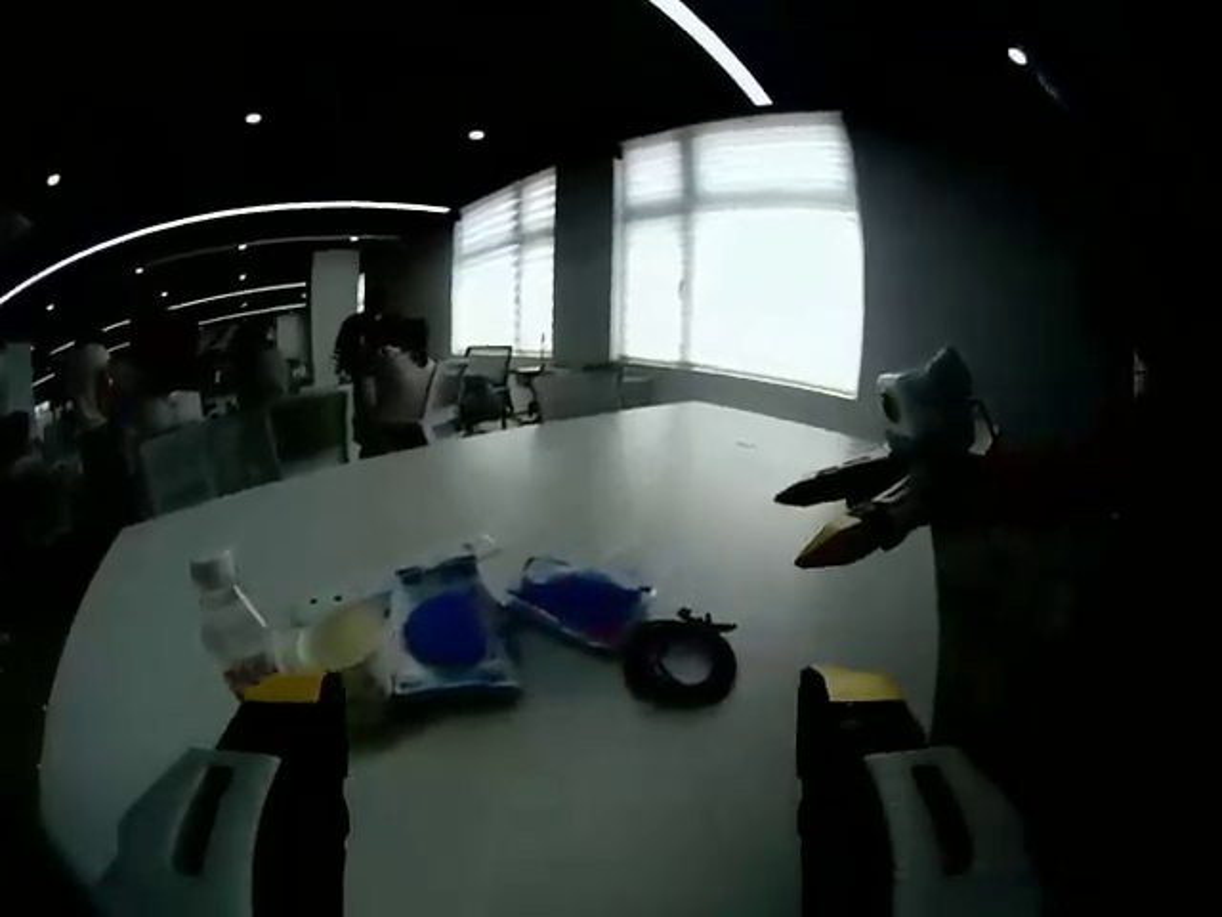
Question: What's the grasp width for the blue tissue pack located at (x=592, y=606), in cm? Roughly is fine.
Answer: 8

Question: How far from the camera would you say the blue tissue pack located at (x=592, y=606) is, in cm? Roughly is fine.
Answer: 40

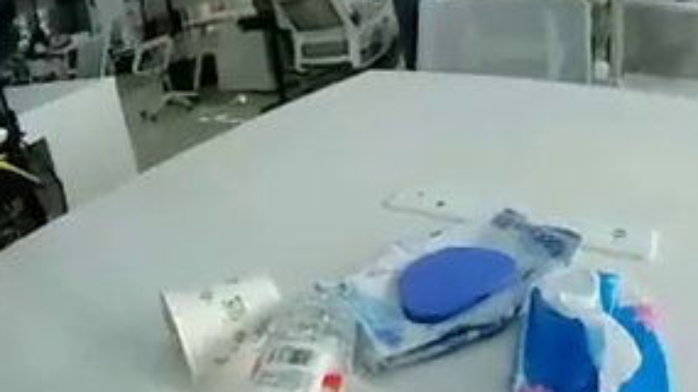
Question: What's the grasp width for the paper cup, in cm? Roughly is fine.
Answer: 6

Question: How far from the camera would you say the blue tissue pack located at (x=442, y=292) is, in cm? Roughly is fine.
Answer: 42

